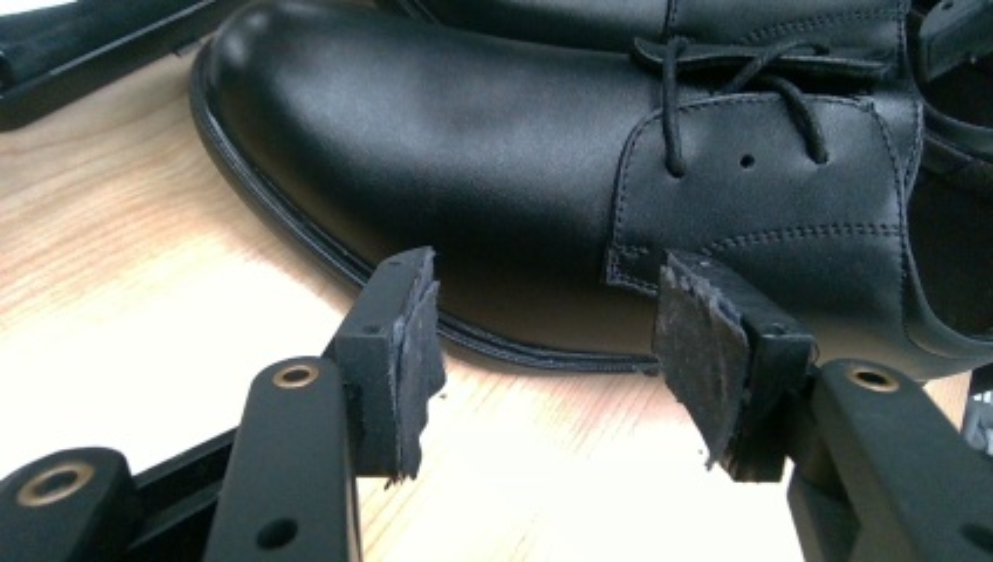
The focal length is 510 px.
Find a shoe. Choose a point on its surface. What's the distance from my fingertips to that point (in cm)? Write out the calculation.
Where the fingertips would meet: at (542, 290), depth ~ 11.2 cm
Shoe: at (403, 134), depth ~ 14.7 cm
Ahead = object depth - fingertip depth = 14.7 - 11.2 = 3.5 cm
Right of the fingertips ~ -3.7 cm
Down from the fingertips ~ -4.4 cm
Total distance = sqrt(ahead**2 + right**2 + down**2) = sqrt(3.5**2 + (-3.7)**2 + (-4.4)**2) = 6.7 cm
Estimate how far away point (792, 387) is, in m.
0.076
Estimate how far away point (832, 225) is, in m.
0.145
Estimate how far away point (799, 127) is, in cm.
14.6
